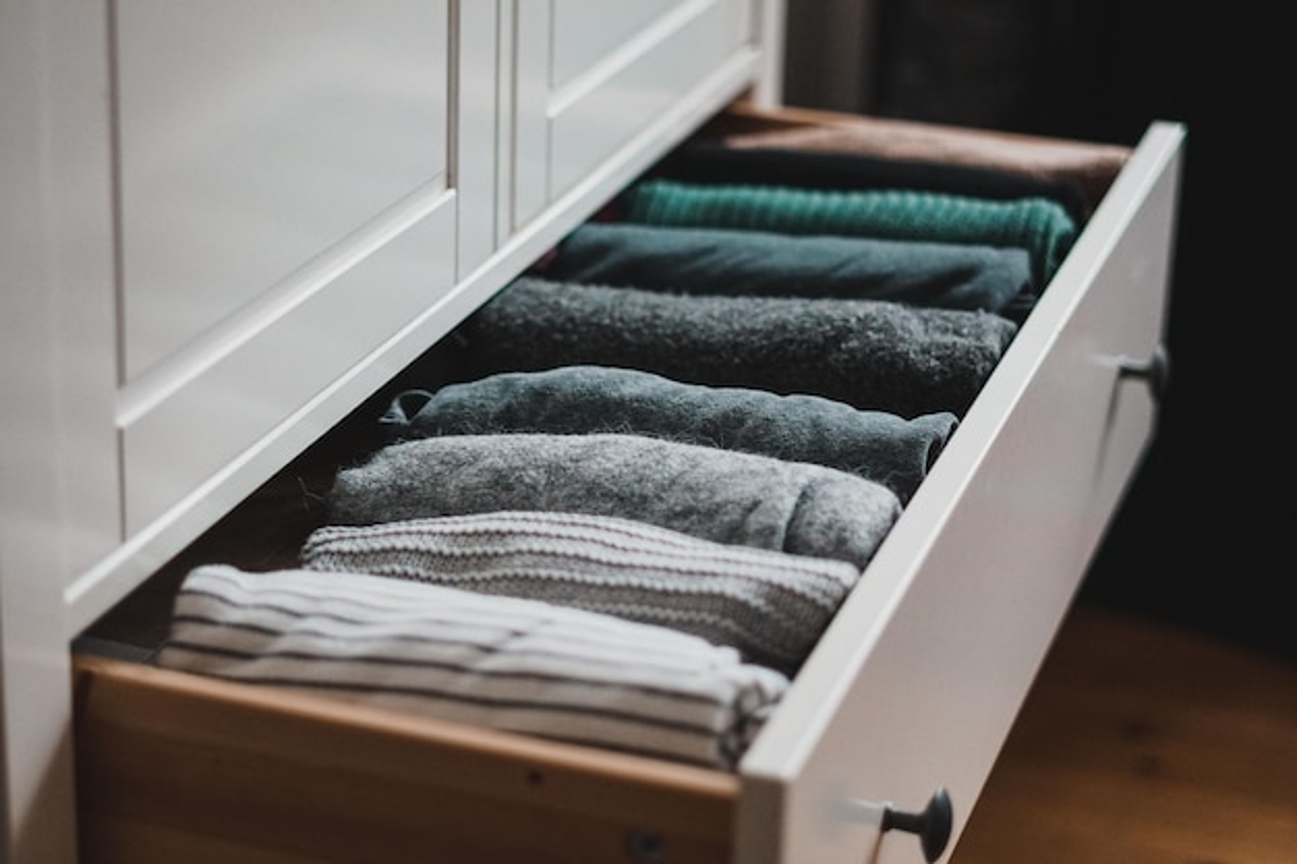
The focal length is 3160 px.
Q: how big is the gray wool sweater seen at <624, 487> lengthwise
A: 0.30 metres
Q: how big is the folded sweater seen at <475, 659> lengthwise
A: 0.30 metres
Q: how big is the brown folded garment lengthwise
A: 0.29 metres
Q: how big is the green knit sweater seen at <862, 214> lengthwise
A: 0.31 metres
Q: Estimate the distance that separates the gray wool sweater seen at <624, 487> and the folded sweater seen at <475, 659>.
A: 0.20 metres
Q: Camera distance of the folded sweater seen at <475, 659>?
A: 1.55 metres
